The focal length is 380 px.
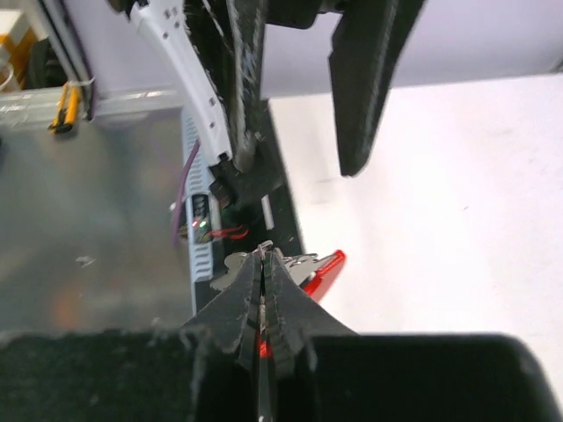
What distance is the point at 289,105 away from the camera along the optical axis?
0.72 metres

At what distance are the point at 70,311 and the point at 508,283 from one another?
60.6 cm

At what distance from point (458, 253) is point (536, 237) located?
5.22 inches

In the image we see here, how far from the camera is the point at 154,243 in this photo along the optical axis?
55.1 centimetres

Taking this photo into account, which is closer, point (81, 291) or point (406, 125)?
point (81, 291)

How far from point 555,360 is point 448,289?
15.0 cm

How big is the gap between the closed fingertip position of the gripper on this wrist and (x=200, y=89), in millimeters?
366

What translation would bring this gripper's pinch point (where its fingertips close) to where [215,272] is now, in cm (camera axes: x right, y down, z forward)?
(-8.6, 6.7, 38.1)

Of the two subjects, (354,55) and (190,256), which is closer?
(354,55)

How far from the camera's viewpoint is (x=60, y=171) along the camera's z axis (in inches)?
23.97

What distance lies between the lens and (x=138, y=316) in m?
0.49

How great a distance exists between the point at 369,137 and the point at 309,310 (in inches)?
3.17

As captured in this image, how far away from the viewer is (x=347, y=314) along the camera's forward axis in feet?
1.68

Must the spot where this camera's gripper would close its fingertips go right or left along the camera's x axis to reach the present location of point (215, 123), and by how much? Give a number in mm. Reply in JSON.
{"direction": "left", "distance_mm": 76}

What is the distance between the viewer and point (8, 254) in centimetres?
52.7

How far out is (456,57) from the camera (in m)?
0.79

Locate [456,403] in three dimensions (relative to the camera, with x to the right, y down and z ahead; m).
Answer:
(0.014, 0.015, 0.030)

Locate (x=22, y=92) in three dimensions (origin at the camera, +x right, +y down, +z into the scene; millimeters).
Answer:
(-490, -224, 693)

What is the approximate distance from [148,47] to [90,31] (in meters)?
0.09

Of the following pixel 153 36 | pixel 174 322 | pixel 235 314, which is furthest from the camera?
pixel 174 322

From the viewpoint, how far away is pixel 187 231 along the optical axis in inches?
22.26

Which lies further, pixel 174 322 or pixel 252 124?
pixel 174 322

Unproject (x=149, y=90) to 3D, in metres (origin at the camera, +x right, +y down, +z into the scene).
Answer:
(-0.253, -0.230, 0.712)

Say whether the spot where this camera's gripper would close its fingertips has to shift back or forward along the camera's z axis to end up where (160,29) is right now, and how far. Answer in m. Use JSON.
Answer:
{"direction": "forward", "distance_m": 0.274}

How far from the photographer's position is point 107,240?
548 millimetres

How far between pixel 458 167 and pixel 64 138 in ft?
2.25

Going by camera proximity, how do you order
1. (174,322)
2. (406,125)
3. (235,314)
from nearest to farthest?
(235,314) < (174,322) < (406,125)
